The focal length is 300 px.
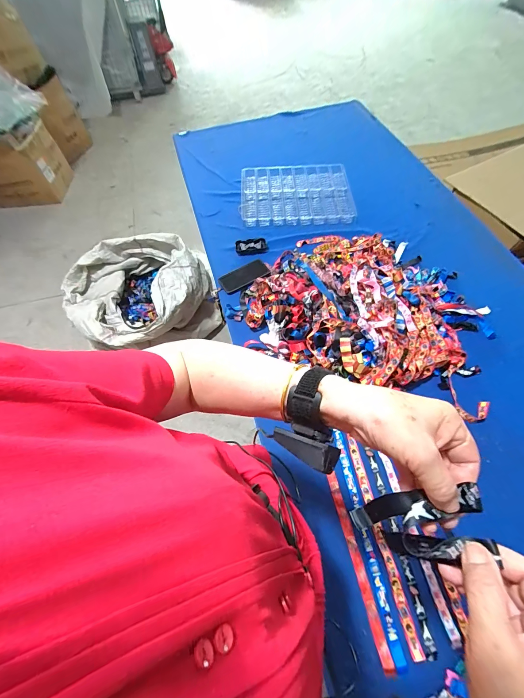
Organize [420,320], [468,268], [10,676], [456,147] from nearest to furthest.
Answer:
[10,676]
[420,320]
[468,268]
[456,147]

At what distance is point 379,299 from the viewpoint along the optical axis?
0.856 meters

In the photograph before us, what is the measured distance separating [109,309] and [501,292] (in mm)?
1694

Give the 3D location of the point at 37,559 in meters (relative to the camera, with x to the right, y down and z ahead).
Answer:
(-0.104, 0.097, 0.138)

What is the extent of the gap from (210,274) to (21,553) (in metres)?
1.651

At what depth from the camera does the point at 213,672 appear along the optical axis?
16.0 centimetres

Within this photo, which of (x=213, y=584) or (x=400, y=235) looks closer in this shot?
(x=213, y=584)

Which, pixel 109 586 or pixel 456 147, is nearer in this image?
pixel 109 586

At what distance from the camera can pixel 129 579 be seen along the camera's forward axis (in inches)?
6.03

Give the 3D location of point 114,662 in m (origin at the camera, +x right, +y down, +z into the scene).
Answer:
(-0.066, 0.141, 0.134)

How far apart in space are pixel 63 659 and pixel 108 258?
1765 mm

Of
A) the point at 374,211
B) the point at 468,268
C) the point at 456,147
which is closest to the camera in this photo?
the point at 468,268

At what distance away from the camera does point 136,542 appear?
0.163 meters

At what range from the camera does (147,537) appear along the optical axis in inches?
6.56

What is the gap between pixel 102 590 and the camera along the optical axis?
0.477 feet

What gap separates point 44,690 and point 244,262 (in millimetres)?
1028

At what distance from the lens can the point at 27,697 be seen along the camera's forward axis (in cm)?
11.4

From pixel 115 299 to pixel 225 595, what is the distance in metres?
1.605

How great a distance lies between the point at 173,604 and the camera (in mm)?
159

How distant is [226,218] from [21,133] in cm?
177.3

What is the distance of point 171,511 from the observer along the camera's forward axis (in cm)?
17.9

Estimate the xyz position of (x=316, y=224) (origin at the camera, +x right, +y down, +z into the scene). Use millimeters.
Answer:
(208, -473, 1134)

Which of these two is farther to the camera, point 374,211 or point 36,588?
point 374,211
